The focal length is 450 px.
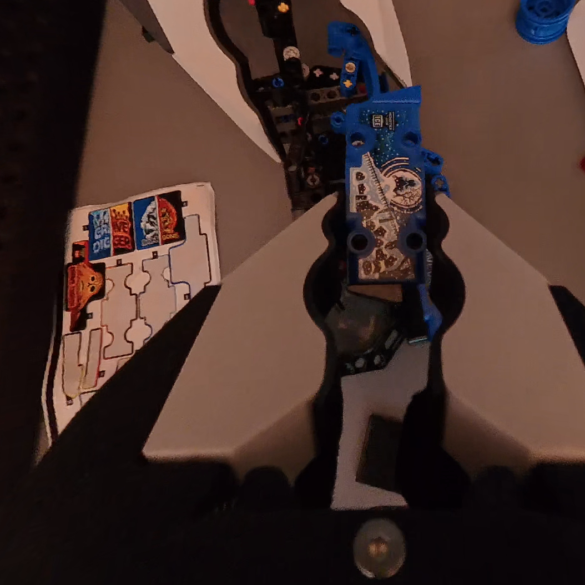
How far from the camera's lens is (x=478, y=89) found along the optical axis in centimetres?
23.8

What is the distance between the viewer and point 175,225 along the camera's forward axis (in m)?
0.291

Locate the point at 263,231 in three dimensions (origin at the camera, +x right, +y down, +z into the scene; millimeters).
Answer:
(-13, -38, 273)

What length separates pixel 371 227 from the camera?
12.7 centimetres

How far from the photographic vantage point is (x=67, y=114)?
1.045 feet

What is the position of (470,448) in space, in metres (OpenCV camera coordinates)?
(0.029, 0.024, 0.069)

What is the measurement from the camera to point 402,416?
23.3cm

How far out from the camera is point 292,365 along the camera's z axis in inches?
3.12

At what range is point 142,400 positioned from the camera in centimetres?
7.9

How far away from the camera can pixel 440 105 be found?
0.804 ft

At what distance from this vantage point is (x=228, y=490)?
0.228 ft
